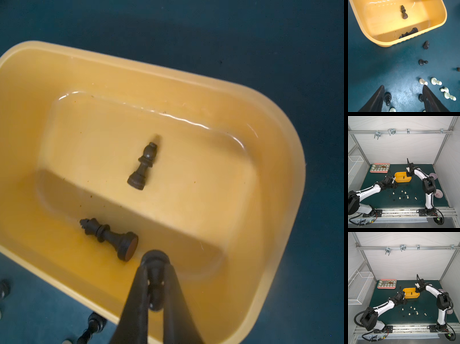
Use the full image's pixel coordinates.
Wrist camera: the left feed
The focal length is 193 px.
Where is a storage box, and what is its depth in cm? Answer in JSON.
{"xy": [11, 149], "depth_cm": 19.5}
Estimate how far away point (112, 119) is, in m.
0.21
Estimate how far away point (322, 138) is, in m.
0.16
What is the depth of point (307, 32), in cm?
15.8
